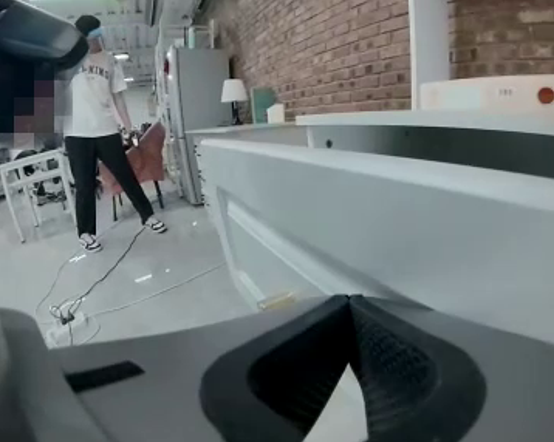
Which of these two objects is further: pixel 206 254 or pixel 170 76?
pixel 170 76

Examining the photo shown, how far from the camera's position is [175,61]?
73.54 inches

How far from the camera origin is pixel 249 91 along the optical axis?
2030mm

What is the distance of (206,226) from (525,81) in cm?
205.9

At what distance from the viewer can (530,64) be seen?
331 millimetres

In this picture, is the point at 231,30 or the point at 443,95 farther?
the point at 231,30

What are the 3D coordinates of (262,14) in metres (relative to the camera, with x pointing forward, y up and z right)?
(1.498, 1.607, -0.221)

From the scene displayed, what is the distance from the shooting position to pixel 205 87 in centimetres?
207.4

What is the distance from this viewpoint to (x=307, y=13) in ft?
3.559

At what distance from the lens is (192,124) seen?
2.138 metres

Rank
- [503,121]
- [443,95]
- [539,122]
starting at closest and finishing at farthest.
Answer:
1. [539,122]
2. [503,121]
3. [443,95]

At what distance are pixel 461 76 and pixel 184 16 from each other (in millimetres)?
2700

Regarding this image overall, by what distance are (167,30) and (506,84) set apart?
3.085m

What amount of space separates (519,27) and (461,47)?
0.208 m

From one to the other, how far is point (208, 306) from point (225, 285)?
6.39 inches

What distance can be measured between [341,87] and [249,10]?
1.426 m

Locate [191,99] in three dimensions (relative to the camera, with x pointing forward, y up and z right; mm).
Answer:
(2057, 1083, -846)

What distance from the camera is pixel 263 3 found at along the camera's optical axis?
1.437 meters

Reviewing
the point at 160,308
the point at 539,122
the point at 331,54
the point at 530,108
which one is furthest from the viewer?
the point at 160,308

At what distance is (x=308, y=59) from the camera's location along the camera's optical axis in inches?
47.49

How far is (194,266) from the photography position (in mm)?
1487

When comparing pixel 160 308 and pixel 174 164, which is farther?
pixel 174 164

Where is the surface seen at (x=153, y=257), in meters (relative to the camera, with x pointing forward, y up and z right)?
(1.644, -0.258, -0.846)
